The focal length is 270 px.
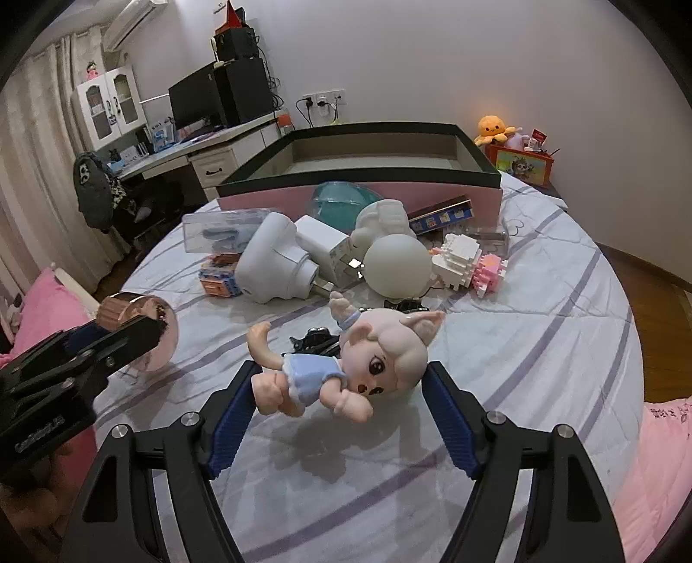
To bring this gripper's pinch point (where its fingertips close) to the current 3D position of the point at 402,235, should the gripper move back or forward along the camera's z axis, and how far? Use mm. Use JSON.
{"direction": "forward", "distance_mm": 40}

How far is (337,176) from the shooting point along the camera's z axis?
0.217 meters

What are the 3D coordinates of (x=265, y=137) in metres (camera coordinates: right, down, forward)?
(-0.392, -0.829, 1.177)

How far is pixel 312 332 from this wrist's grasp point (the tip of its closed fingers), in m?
0.033

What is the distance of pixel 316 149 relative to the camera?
1.346 feet

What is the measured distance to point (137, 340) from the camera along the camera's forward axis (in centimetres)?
10.8

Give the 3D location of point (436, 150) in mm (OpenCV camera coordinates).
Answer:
(153, -234, 362)

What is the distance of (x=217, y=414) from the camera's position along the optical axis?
73 mm

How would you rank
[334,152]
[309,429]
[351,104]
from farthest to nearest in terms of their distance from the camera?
[351,104]
[334,152]
[309,429]

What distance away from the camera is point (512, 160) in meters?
0.893

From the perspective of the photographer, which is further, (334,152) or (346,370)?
(334,152)

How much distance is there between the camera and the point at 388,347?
99 millimetres

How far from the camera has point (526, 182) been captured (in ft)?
3.061

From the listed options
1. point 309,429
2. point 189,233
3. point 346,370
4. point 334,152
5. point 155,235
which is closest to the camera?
point 346,370

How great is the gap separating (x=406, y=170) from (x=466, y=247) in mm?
82

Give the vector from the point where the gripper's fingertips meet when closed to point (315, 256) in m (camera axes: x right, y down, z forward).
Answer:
(-0.018, -0.065, 0.055)

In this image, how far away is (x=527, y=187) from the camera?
0.271 m

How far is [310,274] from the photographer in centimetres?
17.9

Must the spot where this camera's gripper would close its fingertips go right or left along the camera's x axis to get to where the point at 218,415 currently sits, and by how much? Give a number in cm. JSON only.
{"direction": "left", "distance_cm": 4.0}

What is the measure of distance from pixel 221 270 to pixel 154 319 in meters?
0.086

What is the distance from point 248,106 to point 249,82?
14.4 centimetres

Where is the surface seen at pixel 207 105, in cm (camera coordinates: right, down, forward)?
(-82.3, -117.8, 117.8)

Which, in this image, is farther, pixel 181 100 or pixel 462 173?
pixel 181 100

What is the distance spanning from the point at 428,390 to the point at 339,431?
51 millimetres

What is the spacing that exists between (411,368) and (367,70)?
1.466m

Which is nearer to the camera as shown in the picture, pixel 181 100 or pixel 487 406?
pixel 487 406

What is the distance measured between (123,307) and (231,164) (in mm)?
1184
